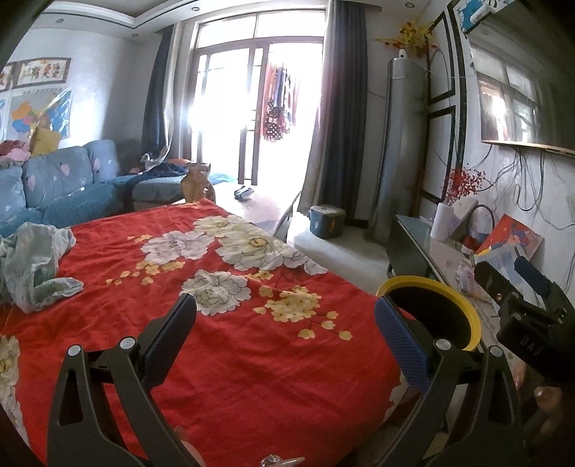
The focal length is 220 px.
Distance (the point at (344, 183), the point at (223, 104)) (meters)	1.79
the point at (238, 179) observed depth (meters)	2.60
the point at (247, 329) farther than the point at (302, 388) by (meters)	0.07
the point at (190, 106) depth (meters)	2.34
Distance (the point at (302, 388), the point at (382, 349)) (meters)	0.11
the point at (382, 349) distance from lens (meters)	0.22
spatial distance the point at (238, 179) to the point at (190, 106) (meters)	1.23
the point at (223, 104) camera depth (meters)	2.34
